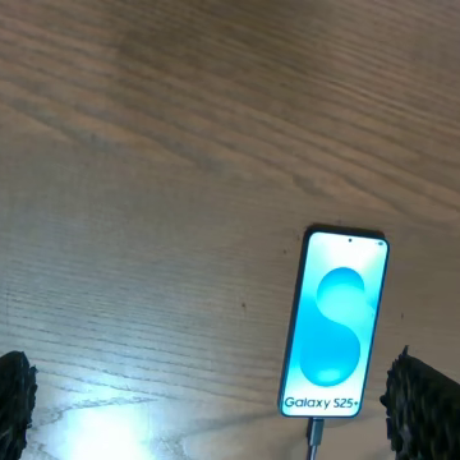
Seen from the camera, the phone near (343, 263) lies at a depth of 0.336 m.
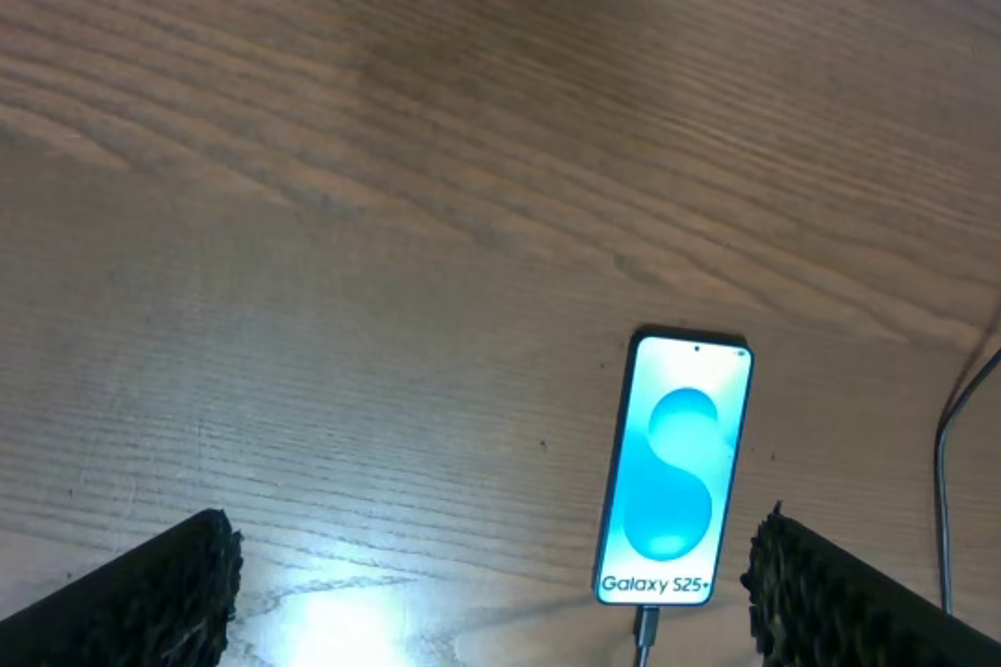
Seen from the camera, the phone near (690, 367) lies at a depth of 0.335 m.
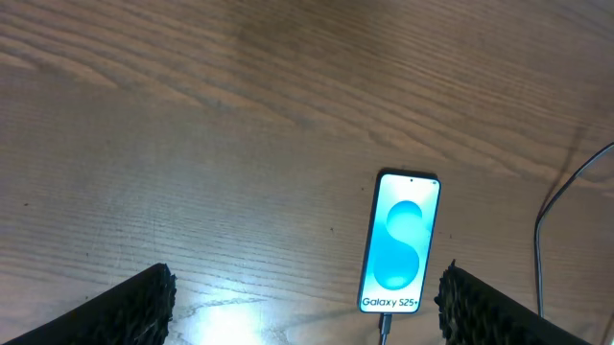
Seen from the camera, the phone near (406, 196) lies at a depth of 0.336 m.
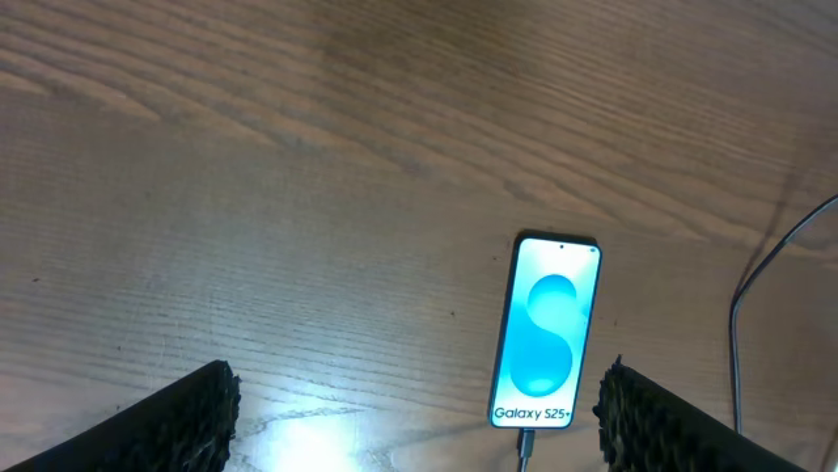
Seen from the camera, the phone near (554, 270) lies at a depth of 0.336 m.
